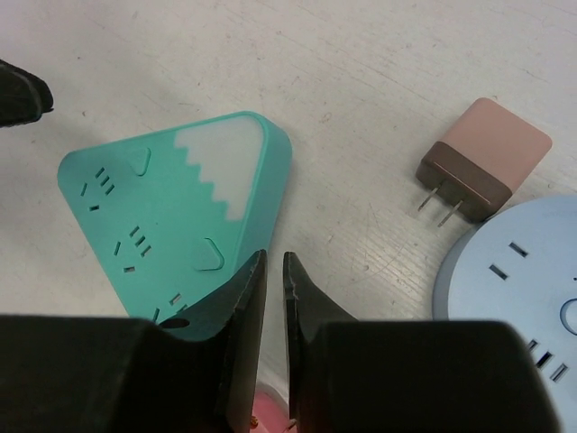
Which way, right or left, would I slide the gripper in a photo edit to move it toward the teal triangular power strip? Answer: left
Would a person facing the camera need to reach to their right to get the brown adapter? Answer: no
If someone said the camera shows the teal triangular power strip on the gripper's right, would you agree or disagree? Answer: disagree
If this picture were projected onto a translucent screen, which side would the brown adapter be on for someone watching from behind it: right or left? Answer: left
